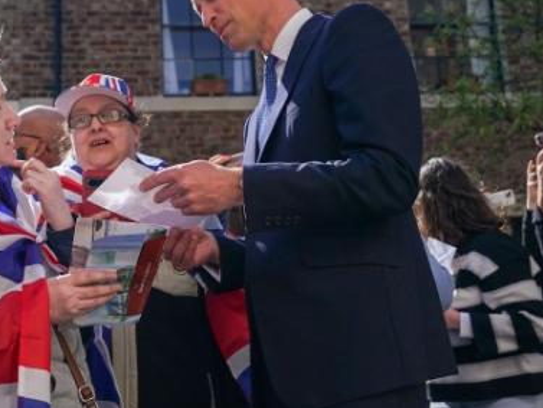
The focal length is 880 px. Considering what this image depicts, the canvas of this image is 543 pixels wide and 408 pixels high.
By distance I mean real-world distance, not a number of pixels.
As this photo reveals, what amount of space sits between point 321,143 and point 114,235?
0.57 m

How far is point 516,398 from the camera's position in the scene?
3.97m

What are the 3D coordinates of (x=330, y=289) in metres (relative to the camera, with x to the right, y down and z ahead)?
(0.14, 0.20, 2.13)

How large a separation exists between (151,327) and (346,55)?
46.6 inches

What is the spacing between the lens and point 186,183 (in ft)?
6.65

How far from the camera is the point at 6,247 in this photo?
2.12m

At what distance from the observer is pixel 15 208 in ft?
7.65

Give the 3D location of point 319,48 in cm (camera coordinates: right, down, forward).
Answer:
(12, -39, 228)

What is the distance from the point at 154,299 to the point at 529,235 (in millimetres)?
2967

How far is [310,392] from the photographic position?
81.8 inches

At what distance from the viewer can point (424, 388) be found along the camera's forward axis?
2.20 metres

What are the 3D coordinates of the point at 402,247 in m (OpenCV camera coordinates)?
(0.31, 0.11, 2.22)

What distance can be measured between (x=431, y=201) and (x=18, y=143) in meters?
2.03

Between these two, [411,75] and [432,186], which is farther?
[432,186]

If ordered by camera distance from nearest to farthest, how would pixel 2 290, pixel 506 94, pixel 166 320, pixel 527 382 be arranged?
pixel 2 290 → pixel 166 320 → pixel 527 382 → pixel 506 94

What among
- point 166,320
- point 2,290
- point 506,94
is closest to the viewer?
point 2,290

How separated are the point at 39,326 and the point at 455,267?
2.69 metres

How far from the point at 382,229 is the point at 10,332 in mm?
928

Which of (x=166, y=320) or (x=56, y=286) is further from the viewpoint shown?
(x=166, y=320)

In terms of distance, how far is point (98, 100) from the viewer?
3.17 m

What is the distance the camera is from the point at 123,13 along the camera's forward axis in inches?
440

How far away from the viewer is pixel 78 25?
11.0m

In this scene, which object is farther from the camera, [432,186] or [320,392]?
[432,186]
